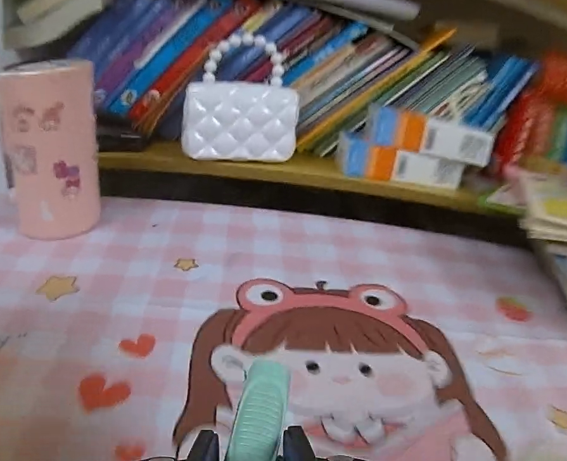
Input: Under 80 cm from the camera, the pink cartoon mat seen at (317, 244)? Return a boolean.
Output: true
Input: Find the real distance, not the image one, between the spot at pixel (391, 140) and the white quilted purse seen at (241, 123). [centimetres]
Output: 16.6 cm
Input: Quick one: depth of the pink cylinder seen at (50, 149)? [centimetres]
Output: 37.4 cm
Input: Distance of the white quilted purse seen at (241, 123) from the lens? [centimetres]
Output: 50.3 cm
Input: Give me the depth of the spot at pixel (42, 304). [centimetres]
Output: 32.6 cm
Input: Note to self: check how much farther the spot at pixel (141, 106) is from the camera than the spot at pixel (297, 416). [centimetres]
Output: 28.4 cm
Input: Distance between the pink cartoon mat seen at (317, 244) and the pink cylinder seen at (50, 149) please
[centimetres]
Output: 26.4 cm
